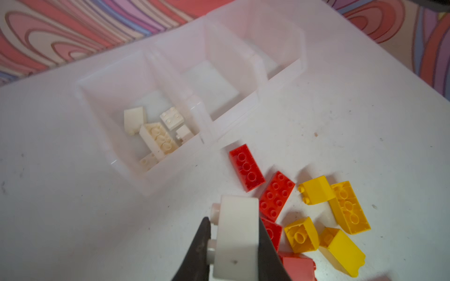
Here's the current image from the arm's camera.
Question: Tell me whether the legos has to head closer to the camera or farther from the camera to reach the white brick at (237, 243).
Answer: closer

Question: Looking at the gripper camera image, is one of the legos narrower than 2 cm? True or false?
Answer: false

